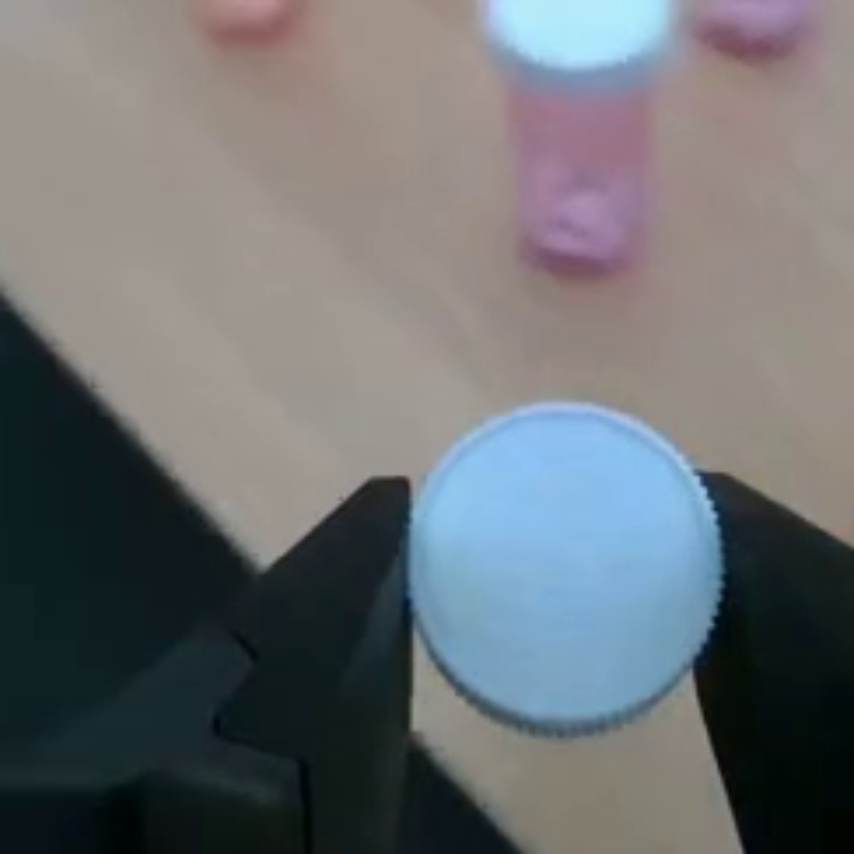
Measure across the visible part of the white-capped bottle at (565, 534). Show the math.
Real size ≈ 2.7 cm
Endpoints: (565, 404), (565, 736)
Apparent size = 736 - 404 = 332 px
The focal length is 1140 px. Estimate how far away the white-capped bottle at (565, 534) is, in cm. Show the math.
Distance from the camera = focal length * real size / apparent size = 1140 * 2.7 / 332 = 9.3 cm
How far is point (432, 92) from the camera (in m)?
0.231
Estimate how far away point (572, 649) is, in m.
0.090
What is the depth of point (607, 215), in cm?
19.3
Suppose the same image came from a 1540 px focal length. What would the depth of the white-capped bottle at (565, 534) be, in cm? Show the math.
Distance from the camera = focal length * real size / apparent size = 1540 * 2.7 / 332 = 12.5 cm
